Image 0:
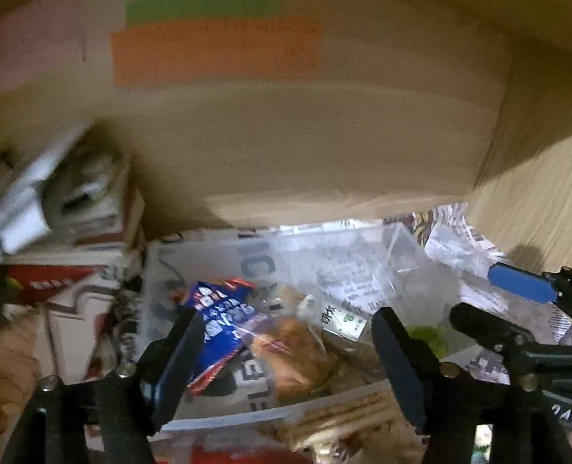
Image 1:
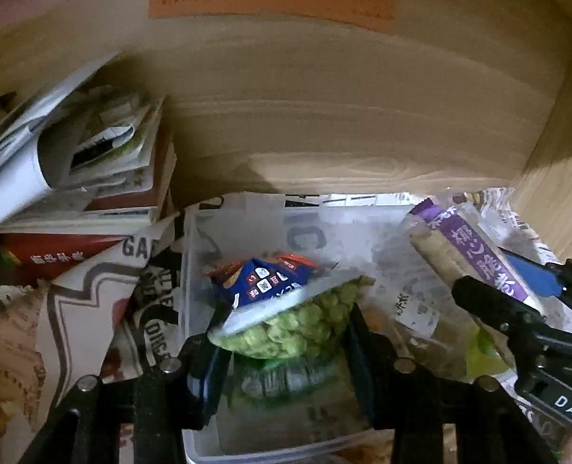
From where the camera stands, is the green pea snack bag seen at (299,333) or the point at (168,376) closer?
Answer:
The point at (168,376)
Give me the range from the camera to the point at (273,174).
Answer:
11.7 in
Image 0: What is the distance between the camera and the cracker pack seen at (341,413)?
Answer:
5.9 in
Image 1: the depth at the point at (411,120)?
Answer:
10.8 in
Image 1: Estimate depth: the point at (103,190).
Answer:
5.9 in
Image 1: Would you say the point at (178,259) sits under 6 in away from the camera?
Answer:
No
